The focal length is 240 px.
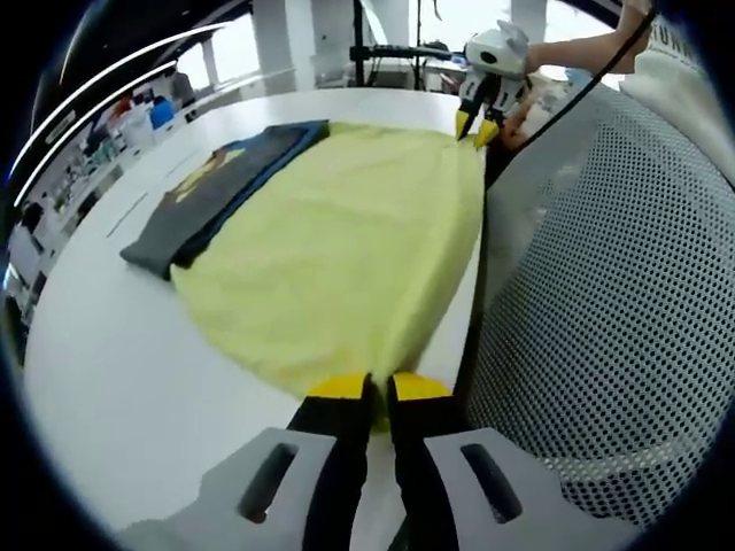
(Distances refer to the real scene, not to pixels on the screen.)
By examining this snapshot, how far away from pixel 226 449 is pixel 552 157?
0.301 meters

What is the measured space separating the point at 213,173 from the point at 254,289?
0.242m

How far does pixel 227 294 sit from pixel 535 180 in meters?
0.253

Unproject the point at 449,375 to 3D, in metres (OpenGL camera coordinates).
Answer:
(0.040, -0.058, -0.124)

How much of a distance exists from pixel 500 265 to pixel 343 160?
0.698 ft

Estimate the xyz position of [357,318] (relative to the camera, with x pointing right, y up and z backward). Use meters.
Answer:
(-0.012, -0.029, -0.149)

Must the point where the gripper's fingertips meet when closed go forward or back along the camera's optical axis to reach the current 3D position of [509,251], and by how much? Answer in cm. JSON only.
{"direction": "forward", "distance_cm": 3.5}

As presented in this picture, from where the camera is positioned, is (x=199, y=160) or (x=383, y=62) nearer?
(x=199, y=160)

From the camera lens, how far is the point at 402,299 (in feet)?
0.510

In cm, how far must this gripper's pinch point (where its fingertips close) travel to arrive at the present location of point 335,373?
2.3

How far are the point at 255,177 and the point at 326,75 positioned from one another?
10.981ft

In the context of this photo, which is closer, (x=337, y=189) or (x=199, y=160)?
(x=337, y=189)

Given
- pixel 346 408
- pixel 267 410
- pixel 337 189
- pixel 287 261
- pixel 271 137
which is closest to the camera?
pixel 346 408

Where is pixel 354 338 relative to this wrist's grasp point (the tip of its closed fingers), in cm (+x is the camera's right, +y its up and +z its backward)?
(-1.1, 1.1, -1.6)

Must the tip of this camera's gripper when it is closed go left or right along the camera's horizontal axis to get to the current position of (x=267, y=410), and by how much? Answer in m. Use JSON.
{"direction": "left", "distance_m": 0.065}

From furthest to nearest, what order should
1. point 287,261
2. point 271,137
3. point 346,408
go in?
point 271,137 > point 287,261 > point 346,408

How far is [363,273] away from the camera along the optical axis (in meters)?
0.170

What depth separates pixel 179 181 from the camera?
0.294 metres

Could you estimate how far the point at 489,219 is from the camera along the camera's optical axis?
0.204 meters

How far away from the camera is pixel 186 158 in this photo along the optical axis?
36.3cm

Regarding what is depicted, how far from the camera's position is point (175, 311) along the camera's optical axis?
0.157 m

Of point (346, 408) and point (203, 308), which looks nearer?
point (346, 408)

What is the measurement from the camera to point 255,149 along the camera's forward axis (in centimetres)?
30.4

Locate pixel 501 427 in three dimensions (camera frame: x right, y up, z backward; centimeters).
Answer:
(6.5, -8.2, -9.8)

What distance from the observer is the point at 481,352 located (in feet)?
0.453

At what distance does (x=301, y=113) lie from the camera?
43.4 centimetres

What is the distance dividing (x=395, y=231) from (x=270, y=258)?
10.3 centimetres
